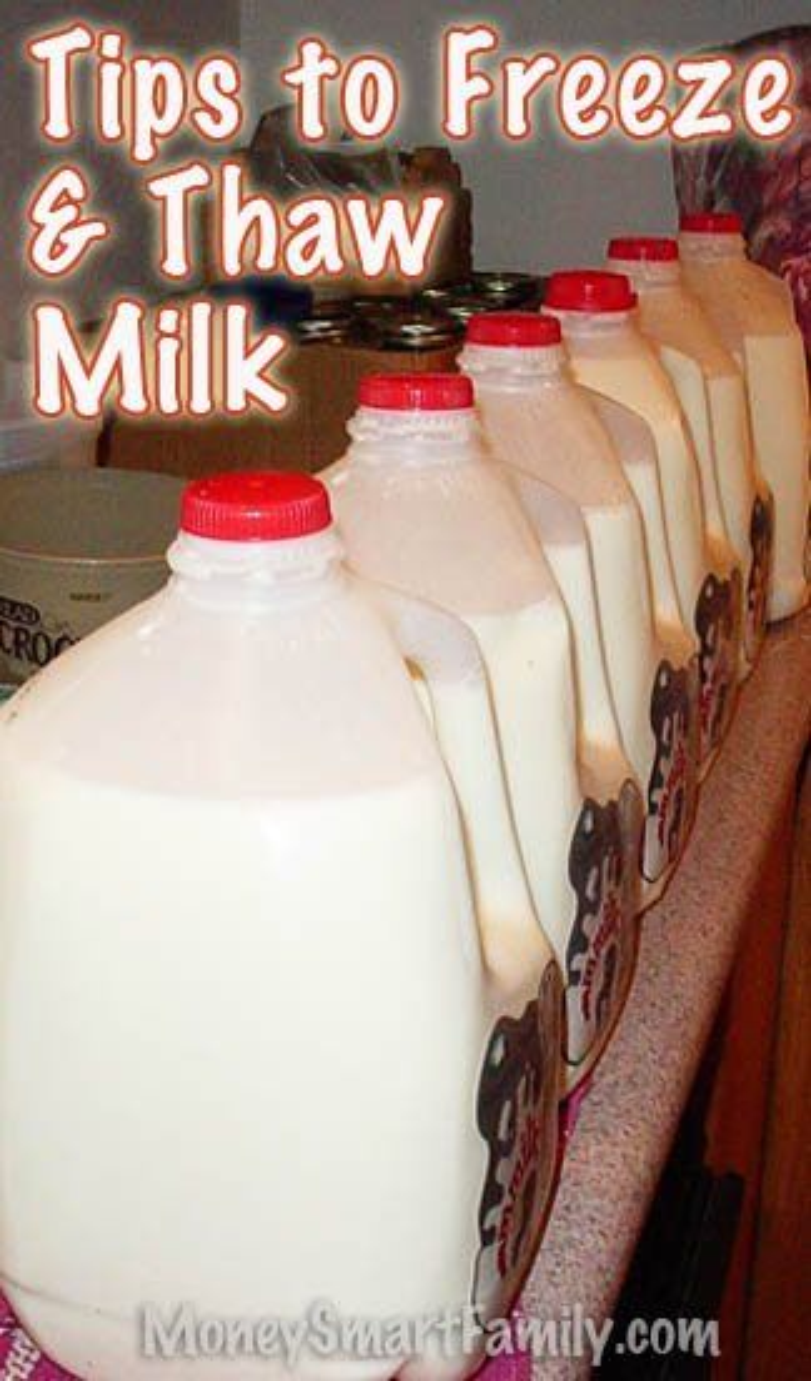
- the red lid at (256, 506) measured length: 4.2 centimeters
- true length of the gallon milk jug at (526, 656): 23.3 centimeters
- the jug label at (516, 1144) distance to camera: 80.5 centimeters
- the jug label at (516, 1144) longest visible dimension: 11.0 centimeters
